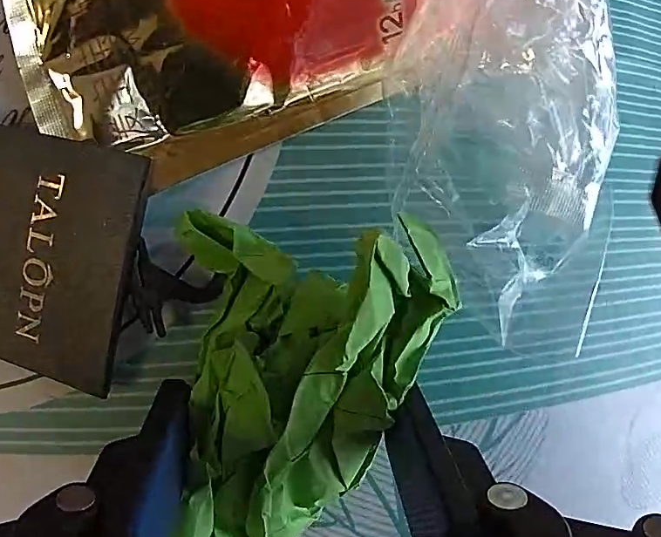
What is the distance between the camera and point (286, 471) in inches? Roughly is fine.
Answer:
4 inches
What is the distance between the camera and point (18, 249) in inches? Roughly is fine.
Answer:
5 inches
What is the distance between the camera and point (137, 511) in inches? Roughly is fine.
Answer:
3 inches
